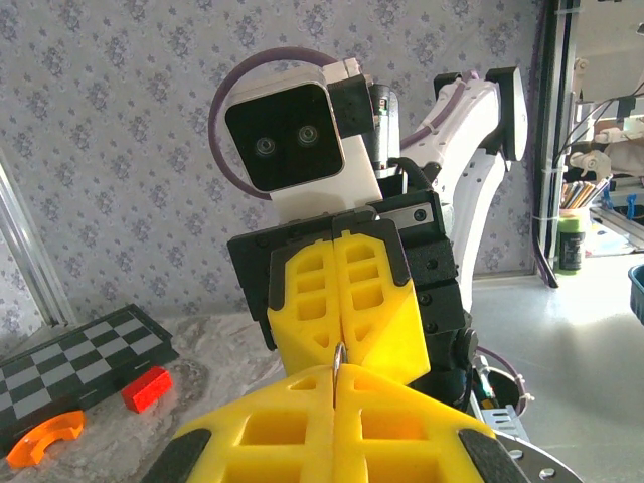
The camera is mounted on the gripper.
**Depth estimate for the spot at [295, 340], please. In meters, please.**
approx. 0.121 m

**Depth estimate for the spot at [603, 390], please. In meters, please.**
approx. 0.483 m

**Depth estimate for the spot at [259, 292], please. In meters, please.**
approx. 0.185 m

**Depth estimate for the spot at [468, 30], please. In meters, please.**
approx. 0.631 m

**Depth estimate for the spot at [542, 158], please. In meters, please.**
approx. 0.666 m

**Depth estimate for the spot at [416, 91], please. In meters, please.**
approx. 0.669 m

